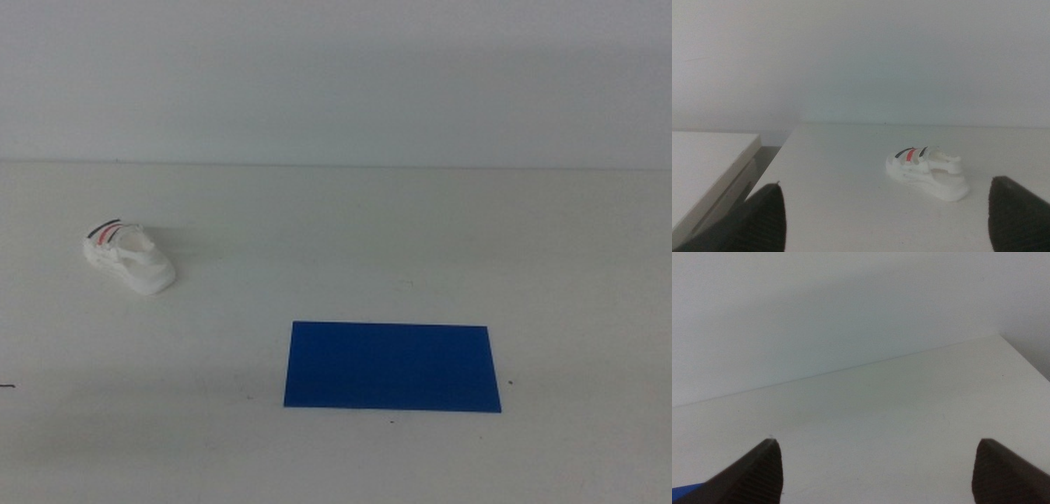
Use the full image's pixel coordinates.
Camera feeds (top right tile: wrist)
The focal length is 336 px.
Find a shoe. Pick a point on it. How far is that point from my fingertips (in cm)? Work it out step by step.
Where the fingertips would meet: at (887, 205), depth ≈ 11.9 cm
Shoe: at (928, 173), depth ≈ 47.4 cm
Forward = object depth - fingertip depth = 47.4 - 11.9 = 35.5 cm
Right of the fingertips ≈ 7.0 cm
Down from the fingertips ≈ 4.7 cm
Distance = √(forward² + right² + down²) = √(35.5² + 7.0² + 4.7²) = 36.5 cm
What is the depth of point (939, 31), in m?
0.60
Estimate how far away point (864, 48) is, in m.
0.62
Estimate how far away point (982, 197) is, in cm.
46.9
